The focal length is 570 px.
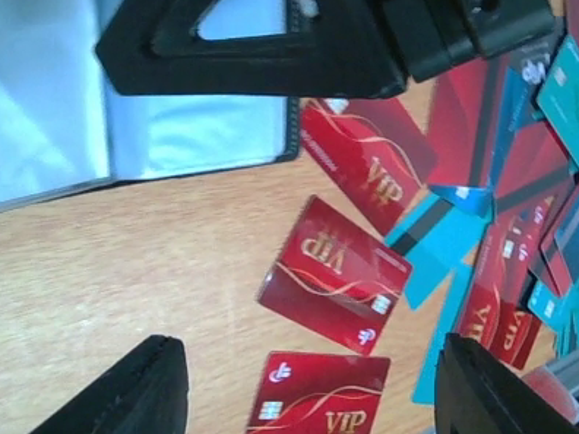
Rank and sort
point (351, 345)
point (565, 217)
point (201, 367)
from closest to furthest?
point (201, 367) → point (351, 345) → point (565, 217)

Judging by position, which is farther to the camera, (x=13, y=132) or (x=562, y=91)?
(x=562, y=91)

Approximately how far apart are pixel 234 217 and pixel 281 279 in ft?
0.132

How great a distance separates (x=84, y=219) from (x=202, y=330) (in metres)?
0.070

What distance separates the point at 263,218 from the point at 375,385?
0.412ft

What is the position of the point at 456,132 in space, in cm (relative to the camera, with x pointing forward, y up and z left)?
(30.6, 4.6, -9.1)

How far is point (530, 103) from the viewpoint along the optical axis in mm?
339

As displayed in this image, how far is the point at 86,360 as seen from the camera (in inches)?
8.42

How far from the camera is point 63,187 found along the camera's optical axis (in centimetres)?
18.1

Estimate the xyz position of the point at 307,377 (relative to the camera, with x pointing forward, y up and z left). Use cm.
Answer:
(28.2, -7.6, -0.9)

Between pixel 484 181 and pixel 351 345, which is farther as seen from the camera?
pixel 484 181

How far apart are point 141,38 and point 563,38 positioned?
30.6 cm

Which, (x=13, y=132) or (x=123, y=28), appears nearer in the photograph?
(x=123, y=28)

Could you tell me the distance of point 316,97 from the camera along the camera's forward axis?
4.90 inches

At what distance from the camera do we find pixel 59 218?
19.6cm

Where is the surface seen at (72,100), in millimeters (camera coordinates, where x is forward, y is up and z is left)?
(176, 36, 67)

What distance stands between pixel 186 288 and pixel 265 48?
129 millimetres

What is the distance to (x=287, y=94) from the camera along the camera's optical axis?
128 mm

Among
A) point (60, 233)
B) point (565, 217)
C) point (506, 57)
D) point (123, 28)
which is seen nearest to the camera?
point (123, 28)

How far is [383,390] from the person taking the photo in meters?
0.319

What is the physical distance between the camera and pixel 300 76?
12.4cm

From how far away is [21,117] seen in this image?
0.167 m
